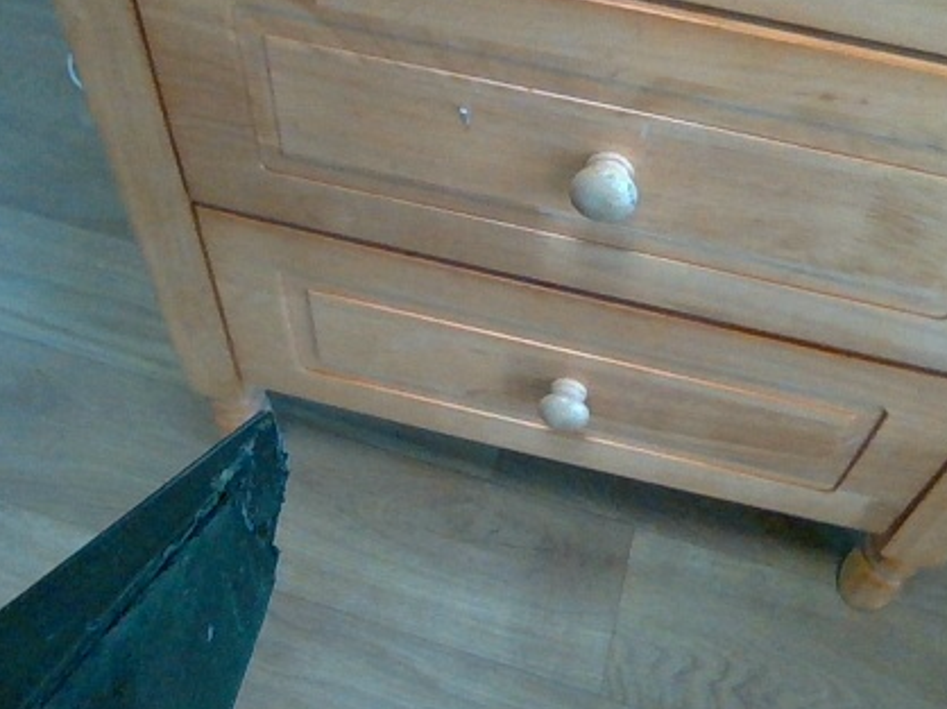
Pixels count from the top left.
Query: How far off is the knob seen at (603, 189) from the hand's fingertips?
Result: 231 millimetres away.
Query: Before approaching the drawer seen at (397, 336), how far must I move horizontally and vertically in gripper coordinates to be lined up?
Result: It's 92 millimetres to the left and 201 millimetres down.
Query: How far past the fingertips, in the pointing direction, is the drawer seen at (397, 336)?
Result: Around 289 millimetres forward.
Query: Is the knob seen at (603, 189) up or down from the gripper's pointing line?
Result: In the tool frame, pointing straight at the knob seen at (603, 189) requires the gripper to move down.
